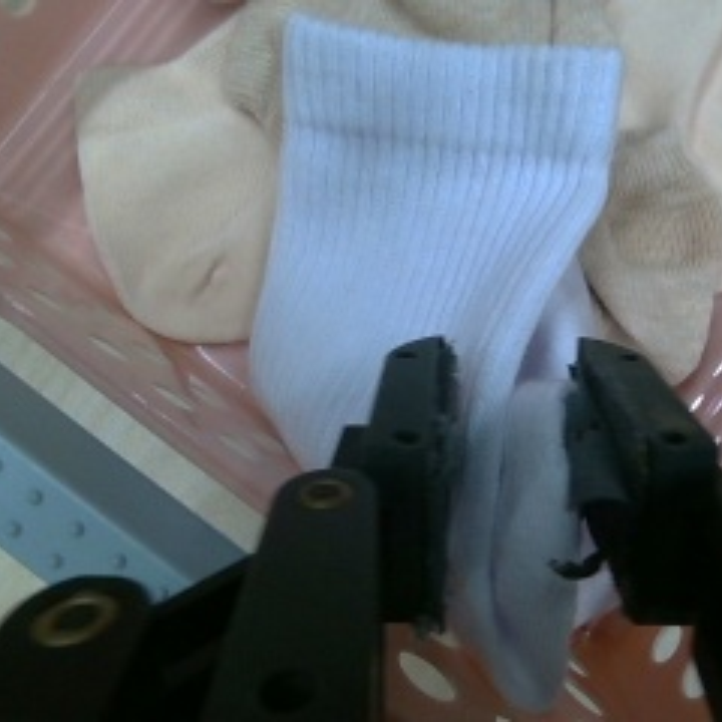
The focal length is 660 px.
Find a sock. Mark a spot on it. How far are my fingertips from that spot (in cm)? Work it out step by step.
Where the fingertips would meet: at (512, 404), depth ≈ 11.4 cm
Sock: at (175, 154), depth ≈ 15.4 cm
Forward = object depth - fingertip depth = 15.4 - 11.4 = 4.0 cm
Right of the fingertips ≈ -7.6 cm
Down from the fingertips ≈ -5.6 cm
Distance = sqrt(forward^2 + right^2 + down^2) = sqrt(4.0^2 + (-7.6)^2 + (-5.6)^2) = 10.3 cm
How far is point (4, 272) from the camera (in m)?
0.121
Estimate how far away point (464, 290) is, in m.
0.117
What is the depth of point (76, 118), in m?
0.154
